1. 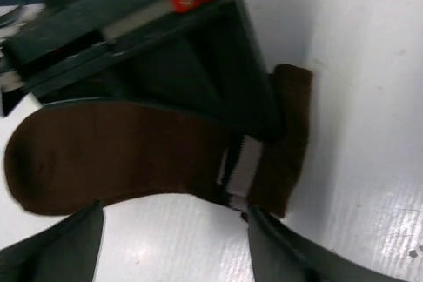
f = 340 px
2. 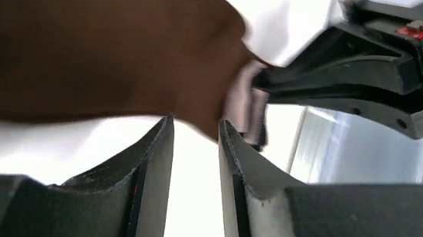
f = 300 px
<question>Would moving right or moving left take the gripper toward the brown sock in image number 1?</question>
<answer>left</answer>
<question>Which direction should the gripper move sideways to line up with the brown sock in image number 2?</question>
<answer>left</answer>
